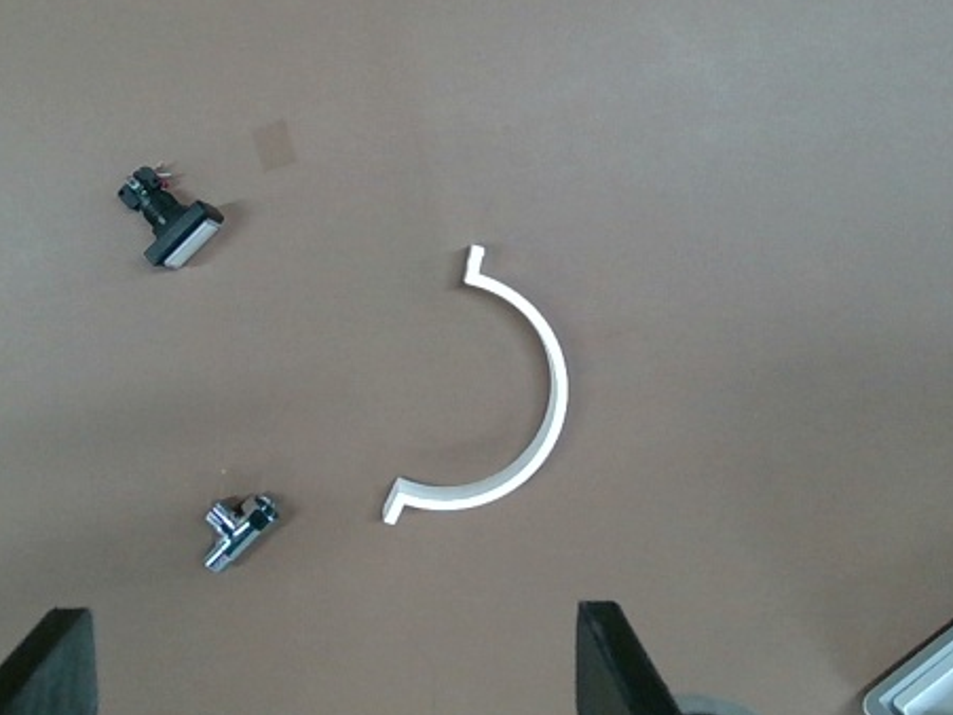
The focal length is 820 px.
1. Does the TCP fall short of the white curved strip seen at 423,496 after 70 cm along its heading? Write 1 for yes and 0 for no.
0
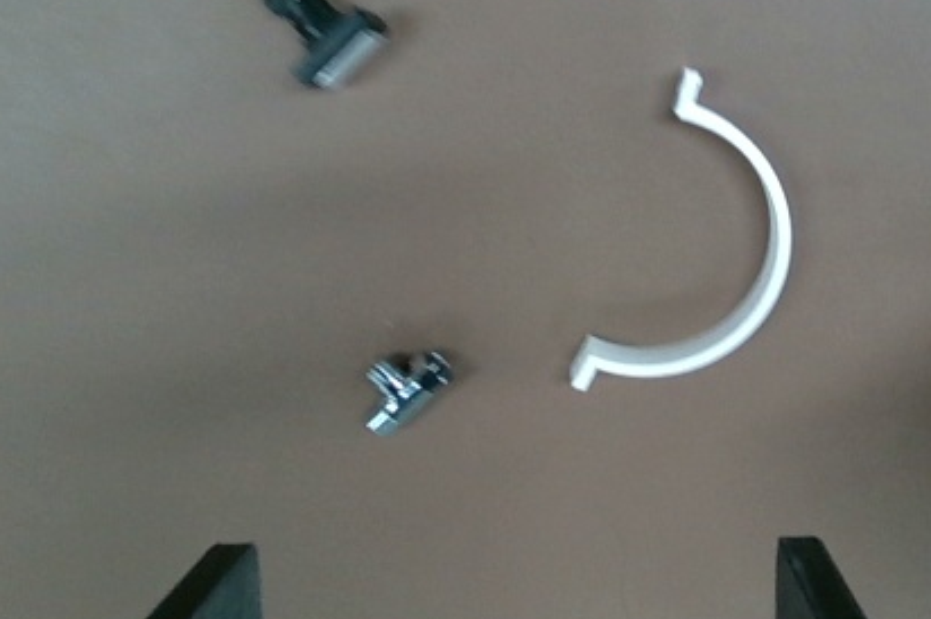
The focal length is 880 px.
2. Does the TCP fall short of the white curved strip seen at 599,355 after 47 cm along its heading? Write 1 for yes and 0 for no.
0
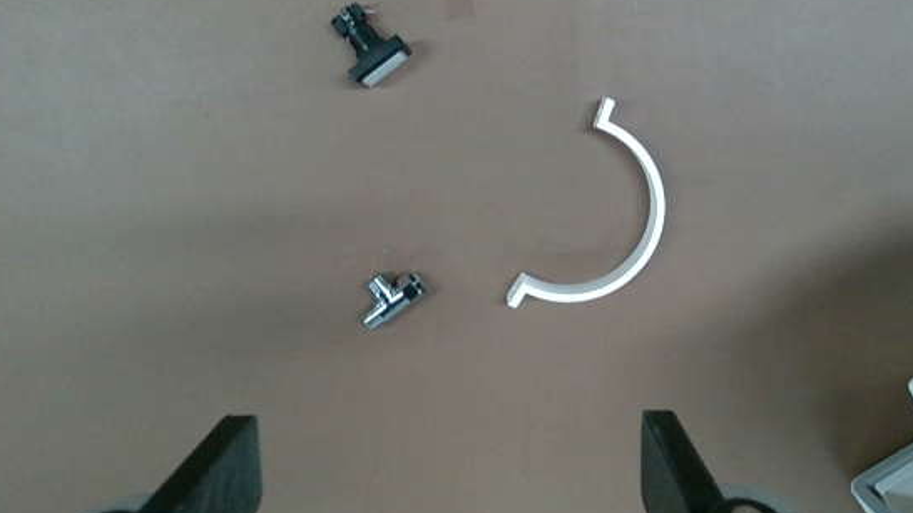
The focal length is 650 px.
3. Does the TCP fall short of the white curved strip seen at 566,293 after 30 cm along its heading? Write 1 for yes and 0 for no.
1
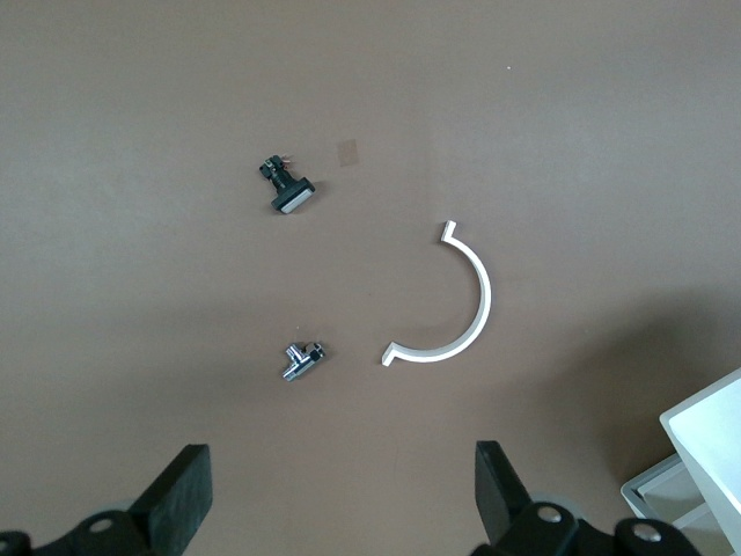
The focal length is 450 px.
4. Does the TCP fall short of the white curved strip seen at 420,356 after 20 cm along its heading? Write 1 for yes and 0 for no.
1
